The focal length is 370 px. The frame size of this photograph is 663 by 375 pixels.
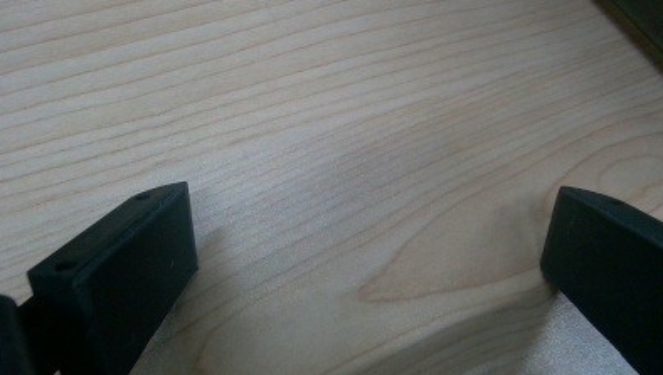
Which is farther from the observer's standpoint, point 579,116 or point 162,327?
point 579,116

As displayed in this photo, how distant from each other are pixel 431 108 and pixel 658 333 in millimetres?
80

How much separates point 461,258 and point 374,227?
0.025 metres

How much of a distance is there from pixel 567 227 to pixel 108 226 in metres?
0.094

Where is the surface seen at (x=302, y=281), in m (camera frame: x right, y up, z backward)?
(-0.008, -0.025, -0.096)

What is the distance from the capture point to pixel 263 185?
10.7 centimetres

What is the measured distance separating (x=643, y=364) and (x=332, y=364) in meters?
0.061

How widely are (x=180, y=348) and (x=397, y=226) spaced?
0.210 feet

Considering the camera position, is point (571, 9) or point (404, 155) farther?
point (571, 9)

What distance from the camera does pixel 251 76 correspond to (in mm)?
124

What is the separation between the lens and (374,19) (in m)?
0.135

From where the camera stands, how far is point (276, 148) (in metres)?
0.112

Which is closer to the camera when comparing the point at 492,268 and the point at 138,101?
the point at 492,268

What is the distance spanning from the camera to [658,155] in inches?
4.37

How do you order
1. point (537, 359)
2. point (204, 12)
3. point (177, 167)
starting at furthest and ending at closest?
point (204, 12)
point (177, 167)
point (537, 359)

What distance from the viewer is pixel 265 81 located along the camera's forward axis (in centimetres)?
12.3

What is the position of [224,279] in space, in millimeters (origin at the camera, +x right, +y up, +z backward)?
(-28, -24, -96)

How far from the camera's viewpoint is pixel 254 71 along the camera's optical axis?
0.125 meters

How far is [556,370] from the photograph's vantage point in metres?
0.088

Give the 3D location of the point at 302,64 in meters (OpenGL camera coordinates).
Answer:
(-0.010, 0.042, -0.126)

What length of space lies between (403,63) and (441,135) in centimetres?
3.1

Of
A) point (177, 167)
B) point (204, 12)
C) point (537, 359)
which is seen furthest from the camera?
point (204, 12)

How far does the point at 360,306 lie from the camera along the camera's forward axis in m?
0.094
